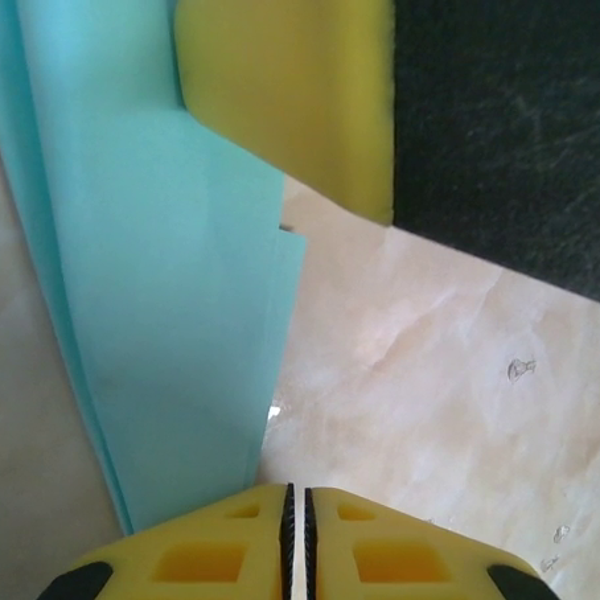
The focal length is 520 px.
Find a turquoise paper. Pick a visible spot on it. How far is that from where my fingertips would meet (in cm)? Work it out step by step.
Where the fingertips would meet: pixel (301, 511), depth ≈ 9.4 cm
Turquoise paper: pixel (165, 261), depth ≈ 7.9 cm
Forward = object depth − fingertip depth = 7.9 − 9.4 = -1.5 cm
Right of the fingertips ≈ -2.1 cm
Down from the fingertips ≈ -4.4 cm
Straight-line distance = √(forward² + right² + down²) = √((-1.5)² + (-2.1)² + (-4.4)²) = 5.1 cm
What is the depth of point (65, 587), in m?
0.059
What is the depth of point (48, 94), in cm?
6.6
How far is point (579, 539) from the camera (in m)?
0.185
